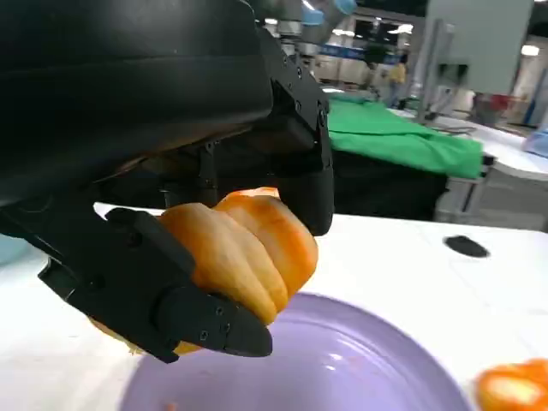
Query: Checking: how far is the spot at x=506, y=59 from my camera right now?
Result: Around 93.6 centimetres.
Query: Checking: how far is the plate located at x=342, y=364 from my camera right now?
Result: Around 24.4 centimetres.
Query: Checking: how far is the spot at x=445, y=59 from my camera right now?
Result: Around 119.7 centimetres.
